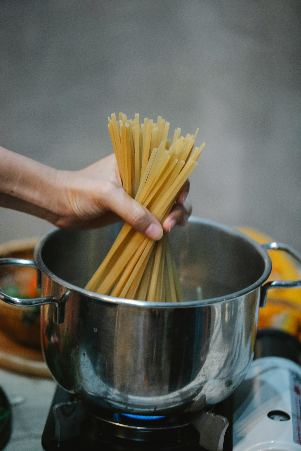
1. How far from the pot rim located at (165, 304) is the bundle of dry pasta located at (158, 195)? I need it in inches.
5.7 inches
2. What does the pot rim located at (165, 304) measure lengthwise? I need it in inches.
8.4 inches
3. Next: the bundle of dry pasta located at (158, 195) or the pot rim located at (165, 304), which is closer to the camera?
The pot rim
